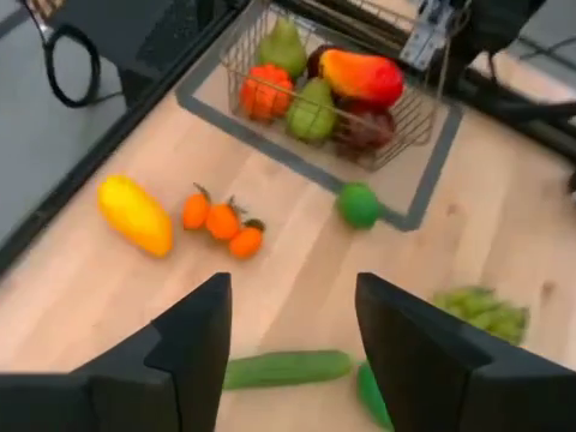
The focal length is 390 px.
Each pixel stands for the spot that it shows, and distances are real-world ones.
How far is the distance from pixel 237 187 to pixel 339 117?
178mm

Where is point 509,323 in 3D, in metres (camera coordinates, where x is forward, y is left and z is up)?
(0.500, -0.276, -0.135)

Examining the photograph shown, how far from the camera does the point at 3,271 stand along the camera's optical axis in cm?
42.5

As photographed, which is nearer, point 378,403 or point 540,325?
point 378,403

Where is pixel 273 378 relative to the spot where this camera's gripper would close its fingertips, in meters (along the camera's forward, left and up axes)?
(0.317, 0.020, -0.160)

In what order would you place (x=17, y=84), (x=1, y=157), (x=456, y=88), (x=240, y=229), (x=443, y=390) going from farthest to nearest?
1. (x=17, y=84)
2. (x=1, y=157)
3. (x=456, y=88)
4. (x=240, y=229)
5. (x=443, y=390)

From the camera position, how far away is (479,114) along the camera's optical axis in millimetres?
702

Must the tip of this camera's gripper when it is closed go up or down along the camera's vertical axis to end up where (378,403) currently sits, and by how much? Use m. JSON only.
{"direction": "down", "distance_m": 0.182}

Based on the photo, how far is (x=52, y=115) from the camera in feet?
4.666

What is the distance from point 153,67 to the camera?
35.94 inches

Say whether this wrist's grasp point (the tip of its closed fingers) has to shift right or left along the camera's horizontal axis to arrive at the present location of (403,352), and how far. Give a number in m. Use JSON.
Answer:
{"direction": "right", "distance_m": 0.020}

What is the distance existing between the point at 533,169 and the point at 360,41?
0.370m

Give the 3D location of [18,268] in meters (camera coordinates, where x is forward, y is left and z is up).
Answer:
(0.433, 0.316, -0.061)

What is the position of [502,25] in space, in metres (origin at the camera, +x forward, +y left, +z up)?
(0.594, -0.316, 0.282)

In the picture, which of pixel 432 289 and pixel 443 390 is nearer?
pixel 443 390

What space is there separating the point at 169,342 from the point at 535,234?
69.5 cm

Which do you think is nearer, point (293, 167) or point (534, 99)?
point (293, 167)

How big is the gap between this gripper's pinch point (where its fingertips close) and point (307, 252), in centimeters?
42.0

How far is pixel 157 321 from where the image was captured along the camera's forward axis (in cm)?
7.2

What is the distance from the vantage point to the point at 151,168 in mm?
521

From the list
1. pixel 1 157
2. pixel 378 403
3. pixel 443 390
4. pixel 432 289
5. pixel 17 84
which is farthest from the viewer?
pixel 17 84

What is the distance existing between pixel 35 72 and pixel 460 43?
1558mm

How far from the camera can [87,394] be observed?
3.3cm

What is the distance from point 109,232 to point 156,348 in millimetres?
460

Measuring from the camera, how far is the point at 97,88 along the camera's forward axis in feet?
4.863

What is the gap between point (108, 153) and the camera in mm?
509

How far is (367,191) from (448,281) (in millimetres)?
173
